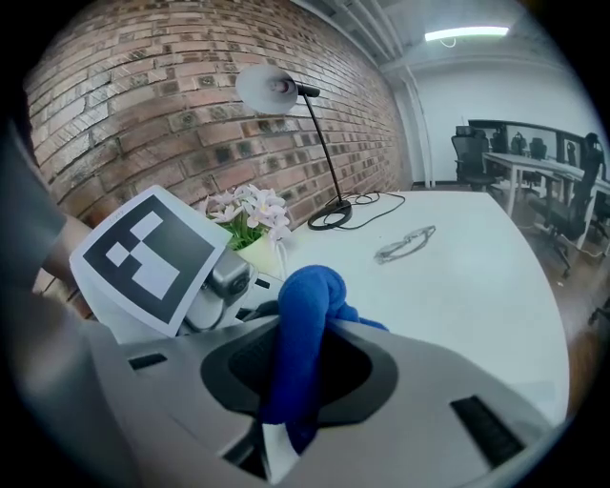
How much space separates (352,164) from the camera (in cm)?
73.5

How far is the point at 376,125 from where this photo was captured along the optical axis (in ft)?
3.33

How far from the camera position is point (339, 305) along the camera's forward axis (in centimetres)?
10.5

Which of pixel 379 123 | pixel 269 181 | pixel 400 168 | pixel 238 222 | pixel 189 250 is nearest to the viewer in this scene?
pixel 189 250

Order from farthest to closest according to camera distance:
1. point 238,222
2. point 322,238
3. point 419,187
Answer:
point 419,187, point 322,238, point 238,222

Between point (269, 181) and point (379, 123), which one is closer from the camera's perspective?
point (269, 181)

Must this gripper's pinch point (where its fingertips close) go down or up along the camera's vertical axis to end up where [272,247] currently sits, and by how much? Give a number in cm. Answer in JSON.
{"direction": "up", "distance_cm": 4.3}

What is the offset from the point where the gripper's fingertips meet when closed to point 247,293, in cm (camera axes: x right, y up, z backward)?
(-3.8, 1.2, -0.1)

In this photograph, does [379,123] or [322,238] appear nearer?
[322,238]

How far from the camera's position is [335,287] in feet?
0.35

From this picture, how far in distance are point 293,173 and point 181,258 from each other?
0.47m

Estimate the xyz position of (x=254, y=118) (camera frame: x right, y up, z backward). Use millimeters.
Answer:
(-147, 375, -341)

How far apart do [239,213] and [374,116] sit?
4.929ft

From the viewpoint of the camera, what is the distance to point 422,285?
0.16 meters

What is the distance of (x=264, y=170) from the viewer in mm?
395

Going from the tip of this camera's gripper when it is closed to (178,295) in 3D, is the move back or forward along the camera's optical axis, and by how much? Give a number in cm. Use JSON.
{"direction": "back", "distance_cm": 5.1}

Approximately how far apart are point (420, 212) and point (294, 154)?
43.9cm

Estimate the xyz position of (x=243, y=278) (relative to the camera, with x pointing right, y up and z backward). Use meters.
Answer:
(-0.040, -0.024, -0.091)

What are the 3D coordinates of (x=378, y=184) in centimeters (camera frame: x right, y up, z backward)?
(62.2, 48.0, -105.8)

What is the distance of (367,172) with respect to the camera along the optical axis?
886 mm

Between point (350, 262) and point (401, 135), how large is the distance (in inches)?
119.27

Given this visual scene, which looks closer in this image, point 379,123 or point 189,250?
point 189,250

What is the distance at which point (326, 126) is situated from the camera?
0.56 m

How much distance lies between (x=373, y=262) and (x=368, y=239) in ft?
0.26

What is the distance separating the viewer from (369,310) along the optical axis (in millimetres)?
161

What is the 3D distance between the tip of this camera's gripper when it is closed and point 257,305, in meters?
0.03
